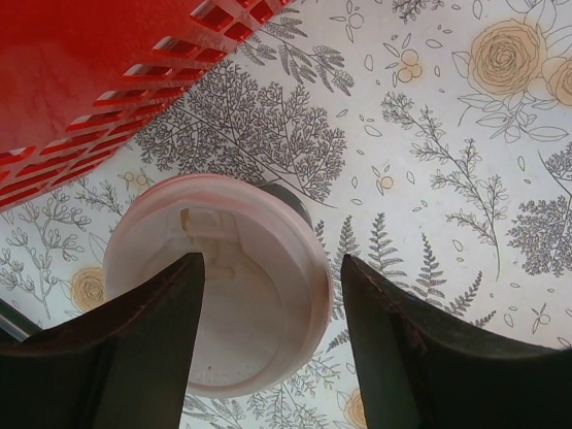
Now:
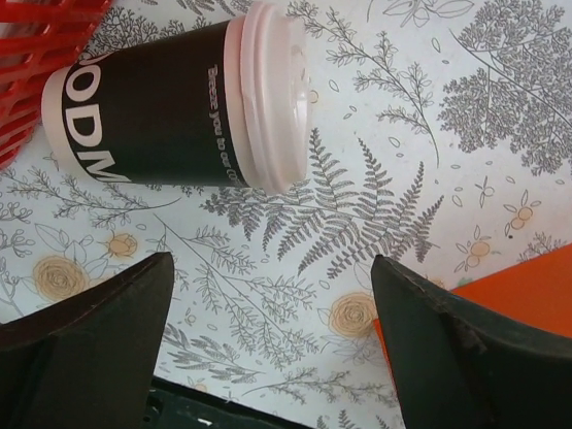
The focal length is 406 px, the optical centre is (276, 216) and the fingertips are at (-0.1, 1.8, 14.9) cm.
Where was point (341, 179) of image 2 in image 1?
[395, 268]
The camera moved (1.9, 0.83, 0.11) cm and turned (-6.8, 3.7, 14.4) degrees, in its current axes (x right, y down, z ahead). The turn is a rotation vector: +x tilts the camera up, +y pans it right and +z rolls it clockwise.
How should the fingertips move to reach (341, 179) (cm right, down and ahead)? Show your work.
Match in image 1: (395, 268)
Lens distortion: small
Corrected for the turn = (395, 268) rotated by (6.8, -3.7, -14.4) degrees = (370, 192)
Parallax in x = 370 - 341 = 29 px
Pixels from centre = 370 - 276 = 94 px
Depth = (focal length * move right - pixels from centre * move ahead) / parallax = (406 * 1.9 - 94 * 0.11) / 29 = (771.4 - 10.34) / 29 = 761.06 / 29 = 26.2 cm
Right of the camera = (x - centre x) * depth / focal length = (341 - 276) * 26.2 / 406 = 4.2 cm
Down from the camera = (y - centre y) * depth / focal length = (179 - 216) * 26.2 / 406 = -2.4 cm
From the fingertips = (right, down, depth) - fingertips = (4.2, -2.4, 26.2) - (-0.1, 1.8, 14.9) = (4.3, -4.2, 11.3) cm
Is that point where the fingertips would close? no
